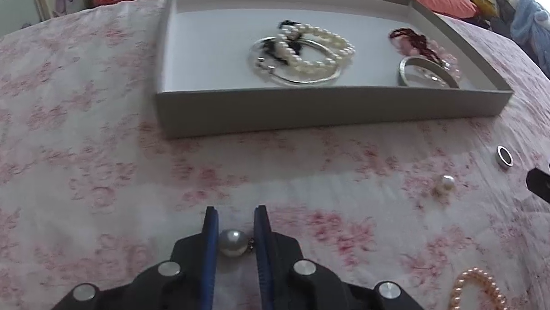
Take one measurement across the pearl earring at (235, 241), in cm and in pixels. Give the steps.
Real span ≈ 1.3 cm
Endpoints: (235, 229), (235, 257)
Apparent span = 257 - 229 = 28 px
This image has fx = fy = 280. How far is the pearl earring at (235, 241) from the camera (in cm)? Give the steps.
Depth = focal length × real span / apparent span = 280 × 1.3 / 28 = 13.0 cm
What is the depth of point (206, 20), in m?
0.26
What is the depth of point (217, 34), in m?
0.24
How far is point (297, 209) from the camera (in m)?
0.14
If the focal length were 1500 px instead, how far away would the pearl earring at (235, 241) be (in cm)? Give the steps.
Depth = focal length × real span / apparent span = 1500 × 1.3 / 28 = 69.6 cm
